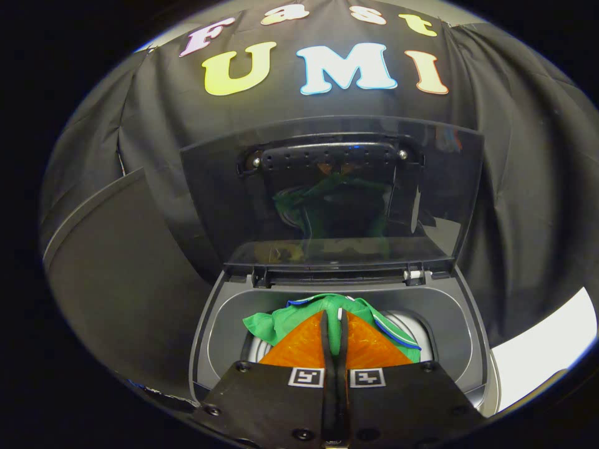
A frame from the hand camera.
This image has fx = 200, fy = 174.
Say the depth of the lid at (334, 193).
about 8.3 in
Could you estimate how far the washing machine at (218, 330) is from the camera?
about 8.8 in
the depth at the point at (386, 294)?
about 8.9 in
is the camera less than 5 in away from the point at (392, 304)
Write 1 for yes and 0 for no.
0
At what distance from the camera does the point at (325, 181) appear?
about 8.0 in
